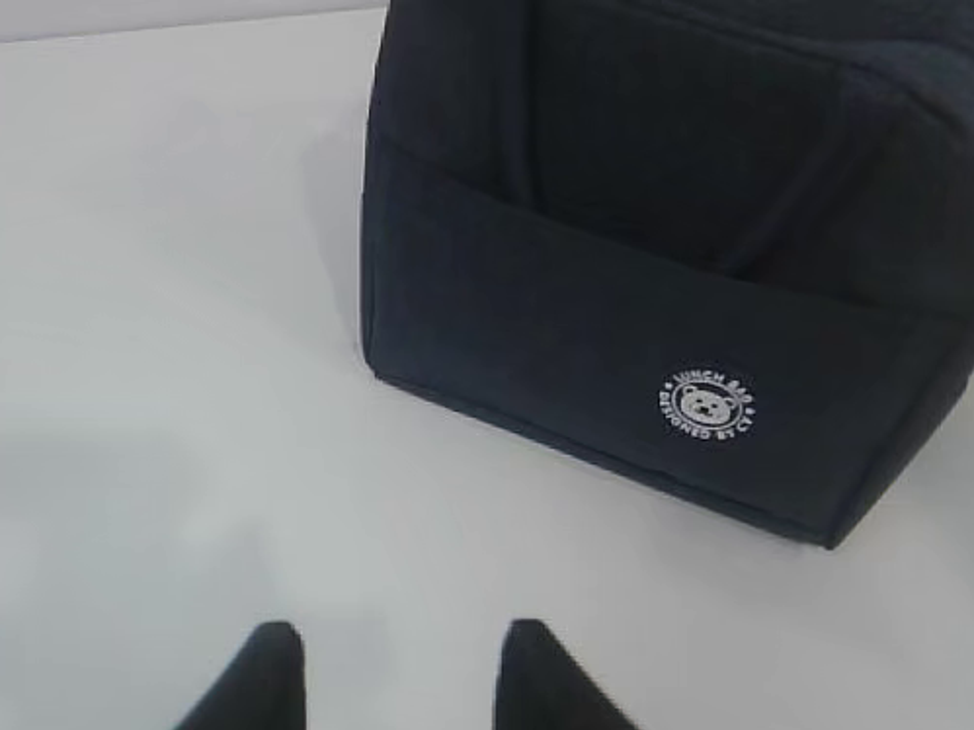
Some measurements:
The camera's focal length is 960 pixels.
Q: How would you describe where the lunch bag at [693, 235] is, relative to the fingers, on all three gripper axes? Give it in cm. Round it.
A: Reaching the lunch bag at [693, 235] means the fingers travel 9 centimetres to the right, 2 centimetres up and 19 centimetres forward.
